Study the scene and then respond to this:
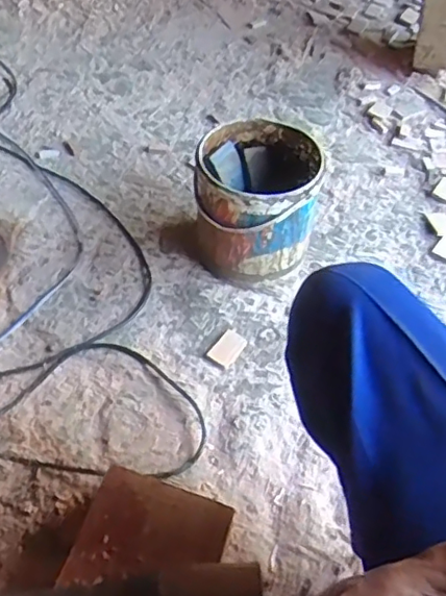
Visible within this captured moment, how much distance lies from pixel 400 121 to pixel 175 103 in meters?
0.455

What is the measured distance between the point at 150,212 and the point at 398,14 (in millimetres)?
891

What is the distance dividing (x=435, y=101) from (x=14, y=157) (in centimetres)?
85.0

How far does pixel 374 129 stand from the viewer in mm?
1205

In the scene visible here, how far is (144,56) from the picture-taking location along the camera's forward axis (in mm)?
1305

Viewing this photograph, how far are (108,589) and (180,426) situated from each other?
225mm

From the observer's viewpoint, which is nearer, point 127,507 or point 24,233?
point 127,507

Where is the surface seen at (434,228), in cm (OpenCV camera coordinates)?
(36.1, -11.9, 105.2)

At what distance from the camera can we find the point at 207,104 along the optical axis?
4.065 feet

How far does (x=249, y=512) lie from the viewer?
74.7cm

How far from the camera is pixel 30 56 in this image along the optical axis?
1.281 meters

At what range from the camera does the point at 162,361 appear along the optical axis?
2.835ft

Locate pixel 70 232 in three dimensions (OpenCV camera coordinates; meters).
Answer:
(-0.251, -0.107, 0.999)

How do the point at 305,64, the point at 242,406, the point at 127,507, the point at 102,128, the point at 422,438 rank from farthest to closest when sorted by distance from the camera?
the point at 305,64, the point at 102,128, the point at 242,406, the point at 127,507, the point at 422,438

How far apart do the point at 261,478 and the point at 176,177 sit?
55.9cm

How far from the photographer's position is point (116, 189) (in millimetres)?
1068

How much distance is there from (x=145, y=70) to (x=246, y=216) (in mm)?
622

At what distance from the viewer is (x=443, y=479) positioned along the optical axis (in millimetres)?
480

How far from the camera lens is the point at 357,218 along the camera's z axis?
3.468 ft

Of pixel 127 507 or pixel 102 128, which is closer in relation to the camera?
pixel 127 507

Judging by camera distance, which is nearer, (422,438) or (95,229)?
(422,438)

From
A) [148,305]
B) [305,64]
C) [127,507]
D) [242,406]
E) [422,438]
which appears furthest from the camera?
[305,64]

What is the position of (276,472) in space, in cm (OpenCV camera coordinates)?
(6.7, 21.7, 77.8)
